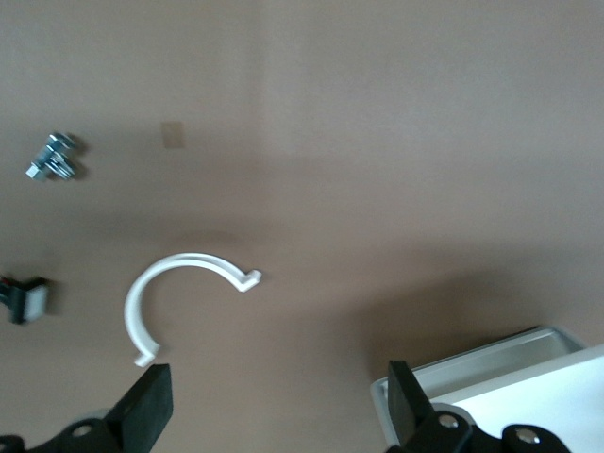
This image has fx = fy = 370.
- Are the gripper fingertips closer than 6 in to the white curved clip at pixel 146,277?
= No
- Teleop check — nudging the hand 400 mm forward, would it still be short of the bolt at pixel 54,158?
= No
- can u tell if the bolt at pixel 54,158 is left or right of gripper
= left
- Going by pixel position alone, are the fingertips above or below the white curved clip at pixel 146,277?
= Below
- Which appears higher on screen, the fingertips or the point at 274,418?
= The fingertips
